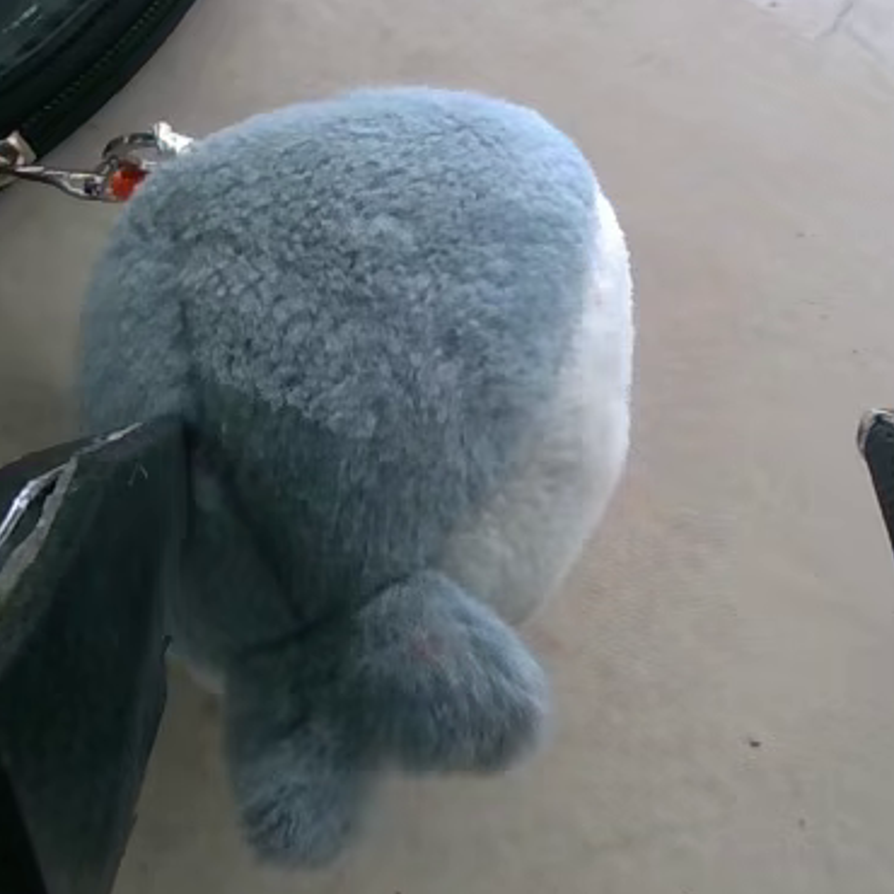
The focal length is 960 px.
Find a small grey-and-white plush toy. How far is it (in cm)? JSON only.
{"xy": [370, 291], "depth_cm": 9.6}
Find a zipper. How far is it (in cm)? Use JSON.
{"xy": [107, 61], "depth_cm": 17.3}
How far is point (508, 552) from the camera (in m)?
0.096
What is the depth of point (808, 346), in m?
0.155
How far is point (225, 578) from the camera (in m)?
0.095
